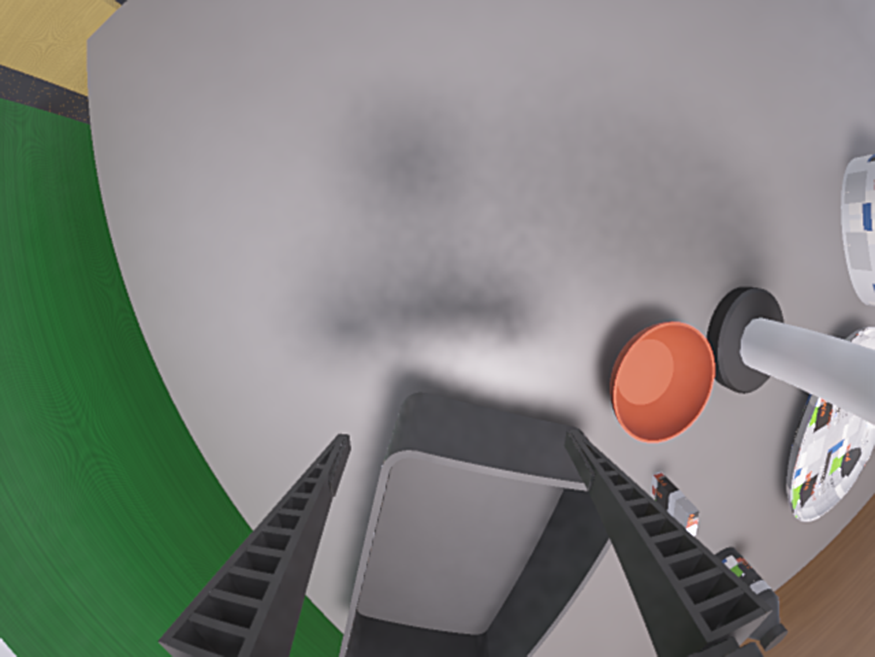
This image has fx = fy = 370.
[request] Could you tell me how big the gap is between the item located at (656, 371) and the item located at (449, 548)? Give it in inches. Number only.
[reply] 0.9
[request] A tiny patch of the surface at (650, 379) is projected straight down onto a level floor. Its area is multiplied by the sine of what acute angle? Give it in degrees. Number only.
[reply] 90
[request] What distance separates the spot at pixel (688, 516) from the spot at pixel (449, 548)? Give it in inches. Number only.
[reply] 7.7
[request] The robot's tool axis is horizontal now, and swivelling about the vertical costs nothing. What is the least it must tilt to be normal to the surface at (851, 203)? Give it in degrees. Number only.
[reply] 1
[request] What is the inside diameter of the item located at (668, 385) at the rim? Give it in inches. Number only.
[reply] 3.3
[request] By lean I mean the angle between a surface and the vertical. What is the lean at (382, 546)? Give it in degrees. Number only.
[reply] 89
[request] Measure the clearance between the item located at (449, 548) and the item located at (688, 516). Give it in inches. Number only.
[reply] 3.0
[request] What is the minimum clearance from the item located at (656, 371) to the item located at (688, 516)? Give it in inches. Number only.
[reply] 2.1
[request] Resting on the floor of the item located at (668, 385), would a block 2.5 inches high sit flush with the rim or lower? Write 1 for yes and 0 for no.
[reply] 0
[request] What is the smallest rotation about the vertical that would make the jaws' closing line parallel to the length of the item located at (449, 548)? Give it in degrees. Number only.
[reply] 75
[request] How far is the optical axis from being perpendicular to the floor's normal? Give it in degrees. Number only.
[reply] 80
